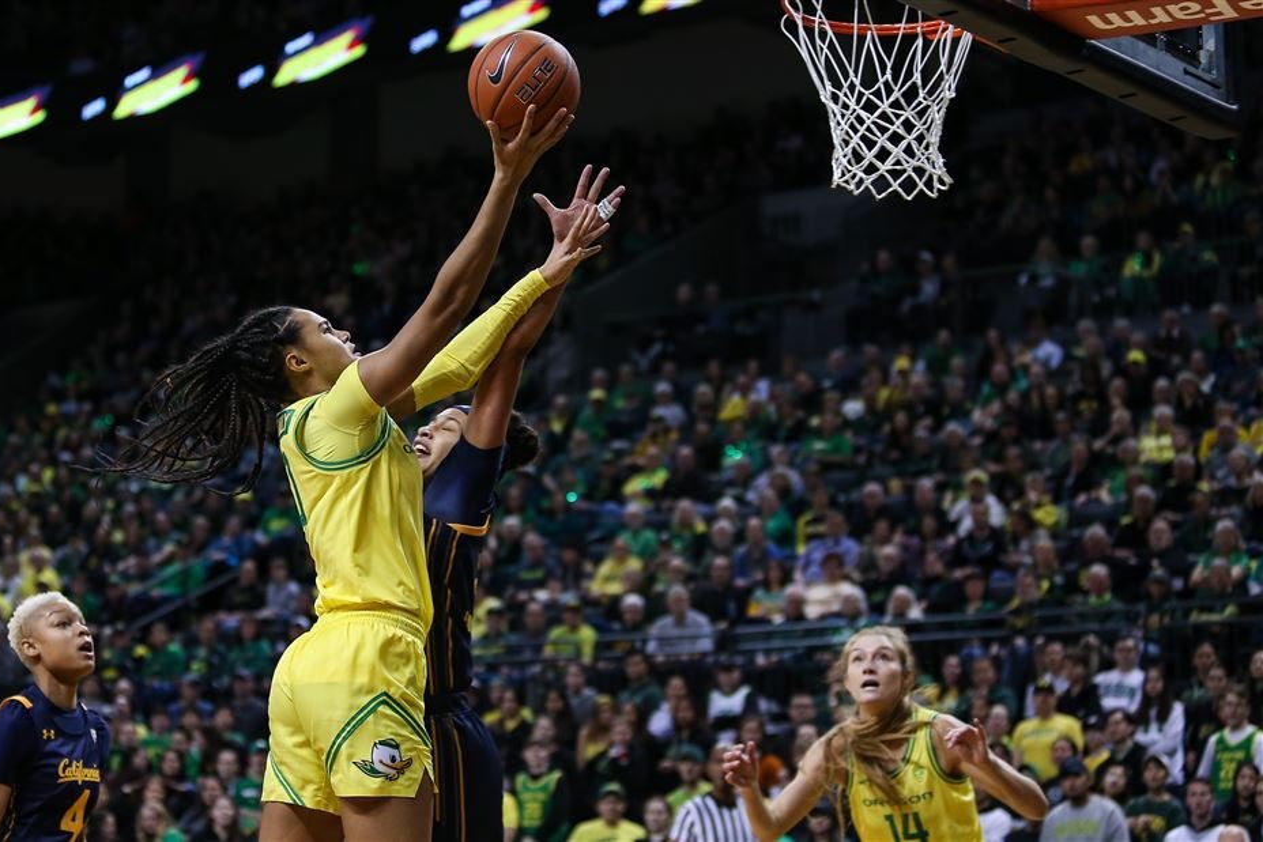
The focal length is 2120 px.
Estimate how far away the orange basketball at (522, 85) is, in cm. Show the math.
Endpoints: (467, 85), (581, 85)
Actual size ≈ 27.9 cm
Apparent size = 581 - 467 = 114 px
Distance from the camera = focal length × actual size / apparent size = 2120 × 27.9 / 114 = 518.8 cm
